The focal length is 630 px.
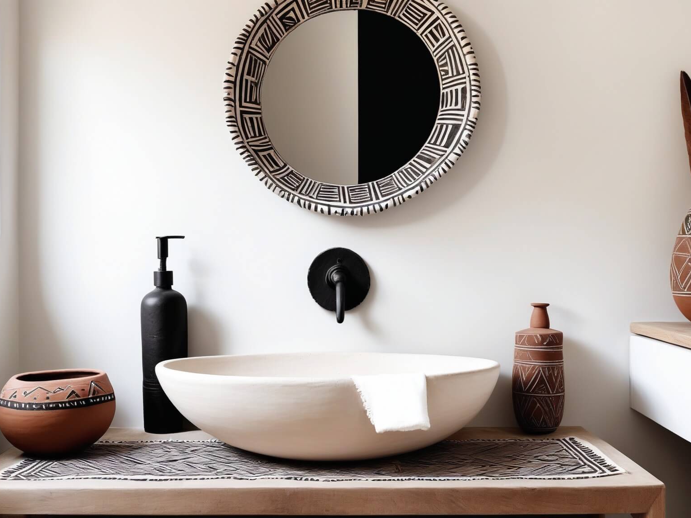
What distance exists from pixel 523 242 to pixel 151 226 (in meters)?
0.89

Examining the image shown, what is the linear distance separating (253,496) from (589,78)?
1.19m

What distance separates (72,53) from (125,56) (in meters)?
0.13

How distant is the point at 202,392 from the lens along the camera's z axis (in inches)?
44.4

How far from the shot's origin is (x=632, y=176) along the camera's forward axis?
1.47m

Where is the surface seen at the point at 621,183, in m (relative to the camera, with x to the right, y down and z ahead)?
(0.66, -0.18, 1.47)

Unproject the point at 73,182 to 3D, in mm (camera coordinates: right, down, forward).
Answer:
(-643, -181, 1513)

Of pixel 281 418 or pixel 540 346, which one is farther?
pixel 540 346

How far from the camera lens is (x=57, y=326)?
1.52m

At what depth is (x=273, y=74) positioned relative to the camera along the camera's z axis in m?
1.48

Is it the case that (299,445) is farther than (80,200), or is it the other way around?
(80,200)

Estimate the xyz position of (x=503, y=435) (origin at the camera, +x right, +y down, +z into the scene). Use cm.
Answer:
(35, 40, 139)

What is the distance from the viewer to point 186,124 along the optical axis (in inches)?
59.2

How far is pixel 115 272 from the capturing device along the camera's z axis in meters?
1.51

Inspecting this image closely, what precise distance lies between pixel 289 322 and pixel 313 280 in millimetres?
116

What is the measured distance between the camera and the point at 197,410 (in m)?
1.16

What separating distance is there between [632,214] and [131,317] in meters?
1.22

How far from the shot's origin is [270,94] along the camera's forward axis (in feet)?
4.87

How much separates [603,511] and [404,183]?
79 cm

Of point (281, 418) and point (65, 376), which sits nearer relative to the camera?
point (281, 418)

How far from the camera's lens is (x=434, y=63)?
57.9 inches
